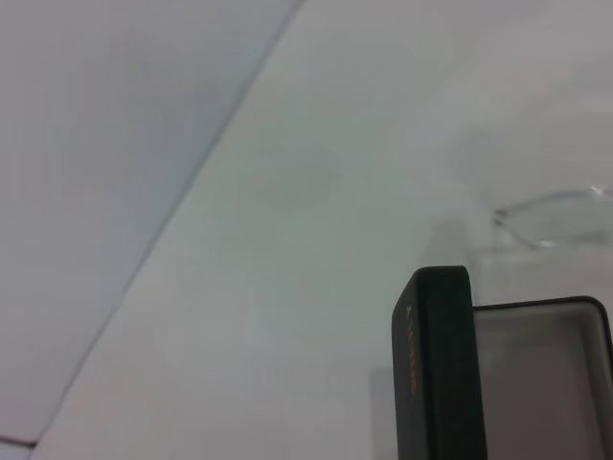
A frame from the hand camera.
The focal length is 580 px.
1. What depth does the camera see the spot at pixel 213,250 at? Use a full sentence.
The camera is separated from the spot at pixel 213,250 by 411 millimetres.
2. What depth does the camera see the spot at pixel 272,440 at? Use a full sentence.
The camera is separated from the spot at pixel 272,440 by 333 millimetres.
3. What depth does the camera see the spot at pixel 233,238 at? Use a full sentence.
The camera is separated from the spot at pixel 233,238 by 409 millimetres.
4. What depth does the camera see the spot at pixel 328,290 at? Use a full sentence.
The camera is separated from the spot at pixel 328,290 by 362 millimetres.
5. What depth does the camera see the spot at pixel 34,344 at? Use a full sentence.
The camera is separated from the spot at pixel 34,344 by 375 millimetres.
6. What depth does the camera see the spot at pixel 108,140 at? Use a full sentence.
The camera is separated from the spot at pixel 108,140 by 377 millimetres.
